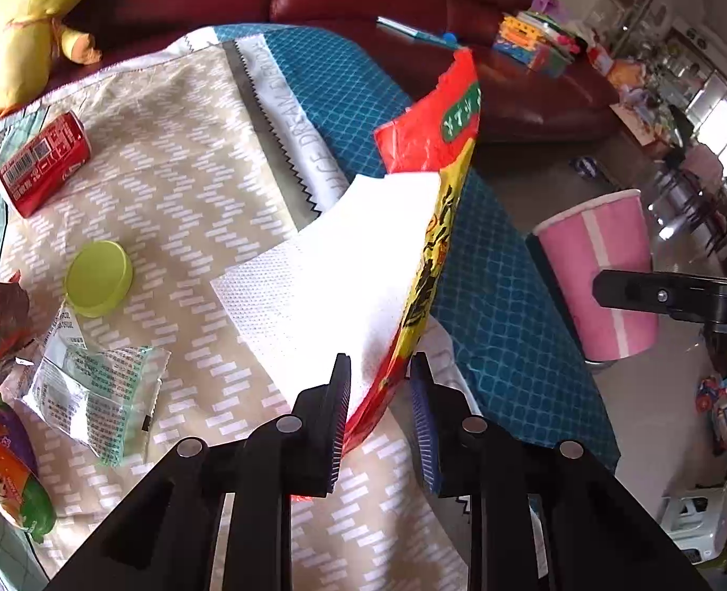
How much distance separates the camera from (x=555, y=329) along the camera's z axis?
24.1 cm

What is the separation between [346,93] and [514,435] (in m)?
0.36

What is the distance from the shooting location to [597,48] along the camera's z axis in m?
1.06

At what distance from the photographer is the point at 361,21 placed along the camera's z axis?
75.6 cm

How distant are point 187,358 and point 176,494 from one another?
0.443 feet

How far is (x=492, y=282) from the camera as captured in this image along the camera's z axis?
0.25m

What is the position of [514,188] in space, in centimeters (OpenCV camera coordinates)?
(62.8, -44.5, 120.6)

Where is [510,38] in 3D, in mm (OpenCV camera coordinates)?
(638, -1132, 990)

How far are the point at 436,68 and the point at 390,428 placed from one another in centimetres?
81.9

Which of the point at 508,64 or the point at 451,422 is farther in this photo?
the point at 508,64

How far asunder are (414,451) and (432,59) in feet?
2.91

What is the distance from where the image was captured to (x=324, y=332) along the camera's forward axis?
0.650 ft

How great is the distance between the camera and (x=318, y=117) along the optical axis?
0.959 feet

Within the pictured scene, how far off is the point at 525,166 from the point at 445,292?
43.23 inches

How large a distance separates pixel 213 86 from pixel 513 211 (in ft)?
3.71

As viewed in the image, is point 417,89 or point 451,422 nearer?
point 451,422

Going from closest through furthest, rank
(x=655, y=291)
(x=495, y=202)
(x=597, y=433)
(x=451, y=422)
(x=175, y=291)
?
(x=451, y=422) < (x=655, y=291) < (x=175, y=291) < (x=597, y=433) < (x=495, y=202)

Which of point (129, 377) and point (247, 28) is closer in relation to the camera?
point (129, 377)

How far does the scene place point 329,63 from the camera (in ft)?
1.11

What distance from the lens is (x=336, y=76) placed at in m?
0.33

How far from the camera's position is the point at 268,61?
1.072 feet

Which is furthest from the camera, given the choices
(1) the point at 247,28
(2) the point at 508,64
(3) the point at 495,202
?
(2) the point at 508,64

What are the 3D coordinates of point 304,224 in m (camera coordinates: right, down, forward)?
(-0.043, -0.051, 0.229)
